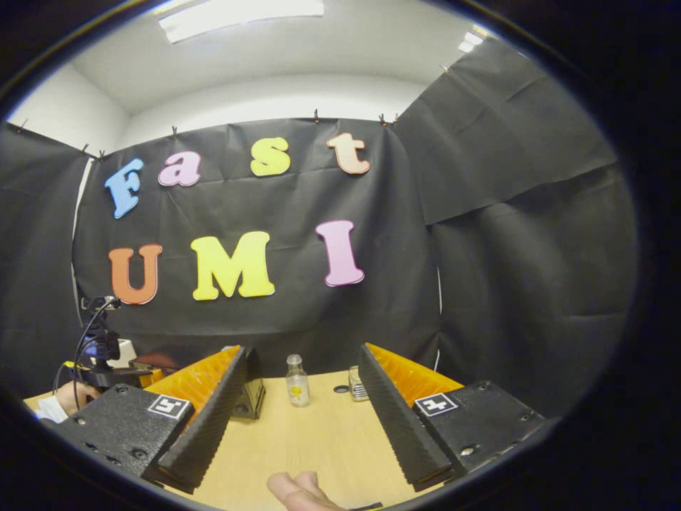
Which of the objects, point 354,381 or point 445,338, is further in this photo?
point 445,338

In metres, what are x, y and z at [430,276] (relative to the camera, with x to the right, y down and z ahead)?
(0.476, 0.118, 1.117)

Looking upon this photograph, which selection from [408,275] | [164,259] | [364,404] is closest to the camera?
[364,404]

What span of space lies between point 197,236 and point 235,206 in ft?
0.761

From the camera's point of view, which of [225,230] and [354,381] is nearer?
[354,381]

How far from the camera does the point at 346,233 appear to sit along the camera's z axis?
1048mm

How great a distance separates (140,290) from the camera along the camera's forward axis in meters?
0.711

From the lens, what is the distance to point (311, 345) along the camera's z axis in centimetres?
92.0

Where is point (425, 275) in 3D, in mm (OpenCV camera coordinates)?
(443, 109, 1108)

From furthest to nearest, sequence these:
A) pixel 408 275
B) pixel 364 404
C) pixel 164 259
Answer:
pixel 408 275
pixel 164 259
pixel 364 404

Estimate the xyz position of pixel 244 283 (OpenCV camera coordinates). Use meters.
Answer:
(-0.395, 0.133, 0.874)

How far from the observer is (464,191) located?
900 millimetres

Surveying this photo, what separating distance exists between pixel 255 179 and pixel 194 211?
1.118 feet

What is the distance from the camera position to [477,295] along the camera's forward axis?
2.845 ft

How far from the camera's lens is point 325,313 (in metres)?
0.960

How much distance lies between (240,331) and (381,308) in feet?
2.113

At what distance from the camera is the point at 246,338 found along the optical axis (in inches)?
33.13

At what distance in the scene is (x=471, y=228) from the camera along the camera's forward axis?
2.950 feet

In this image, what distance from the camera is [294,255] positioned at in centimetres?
96.5

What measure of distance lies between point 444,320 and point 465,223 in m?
0.547

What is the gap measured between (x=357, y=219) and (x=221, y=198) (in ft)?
2.132

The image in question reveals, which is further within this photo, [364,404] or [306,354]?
[306,354]

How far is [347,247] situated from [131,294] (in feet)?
3.466
